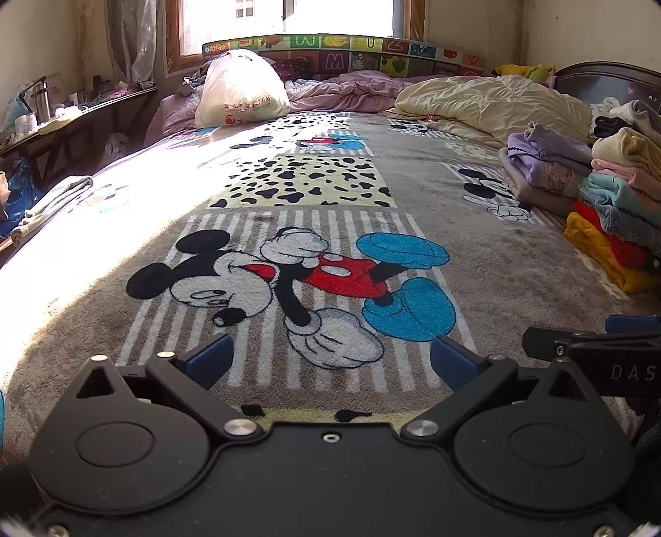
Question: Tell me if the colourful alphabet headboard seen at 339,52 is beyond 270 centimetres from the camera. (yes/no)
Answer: no

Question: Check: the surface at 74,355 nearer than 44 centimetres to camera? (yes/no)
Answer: yes

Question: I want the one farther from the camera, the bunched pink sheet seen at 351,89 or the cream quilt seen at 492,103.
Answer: bunched pink sheet

